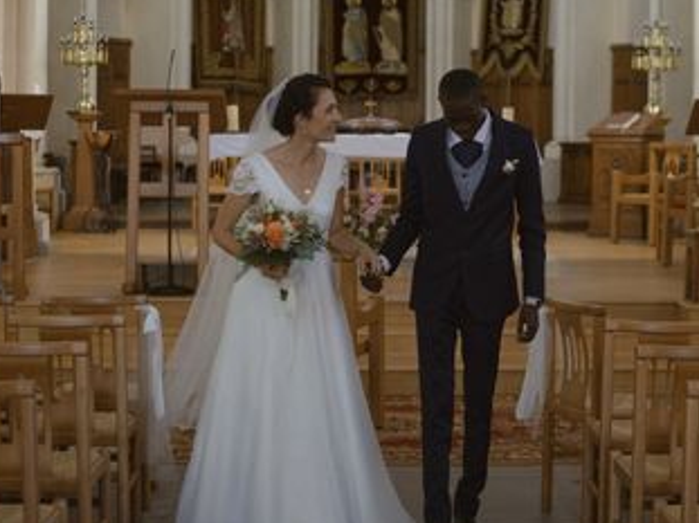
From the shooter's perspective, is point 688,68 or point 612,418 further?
point 688,68

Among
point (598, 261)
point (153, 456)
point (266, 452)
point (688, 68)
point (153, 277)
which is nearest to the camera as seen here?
point (266, 452)

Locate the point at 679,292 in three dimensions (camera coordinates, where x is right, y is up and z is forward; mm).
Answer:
(2300, -220, 11530)

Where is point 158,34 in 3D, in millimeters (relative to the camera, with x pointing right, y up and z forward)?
(-2634, 3136, 23153)

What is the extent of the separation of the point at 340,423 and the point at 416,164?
35.0 inches

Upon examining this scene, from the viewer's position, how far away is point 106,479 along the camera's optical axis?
5.30 meters

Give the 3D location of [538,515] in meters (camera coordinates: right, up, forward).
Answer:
(0.71, -0.95, 6.24)

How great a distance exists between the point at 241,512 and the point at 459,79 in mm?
1569

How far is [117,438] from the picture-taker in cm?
548

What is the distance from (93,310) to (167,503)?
2.74 ft

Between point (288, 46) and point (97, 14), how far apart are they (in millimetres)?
3243

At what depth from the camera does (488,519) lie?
615 centimetres

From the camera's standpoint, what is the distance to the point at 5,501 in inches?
221

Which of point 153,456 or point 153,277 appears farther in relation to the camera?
point 153,277

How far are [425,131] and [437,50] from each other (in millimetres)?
18585

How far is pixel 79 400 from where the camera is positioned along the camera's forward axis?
4.70 metres

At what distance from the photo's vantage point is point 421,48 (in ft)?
78.5

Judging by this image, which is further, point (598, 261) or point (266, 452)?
point (598, 261)

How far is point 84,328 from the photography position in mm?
5493

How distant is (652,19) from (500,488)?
15.1m

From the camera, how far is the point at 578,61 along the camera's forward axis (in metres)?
23.0

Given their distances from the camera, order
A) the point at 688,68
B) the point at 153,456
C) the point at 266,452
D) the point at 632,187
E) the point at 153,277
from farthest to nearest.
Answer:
the point at 688,68, the point at 632,187, the point at 153,277, the point at 153,456, the point at 266,452

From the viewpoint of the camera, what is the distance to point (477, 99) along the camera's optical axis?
5340 millimetres
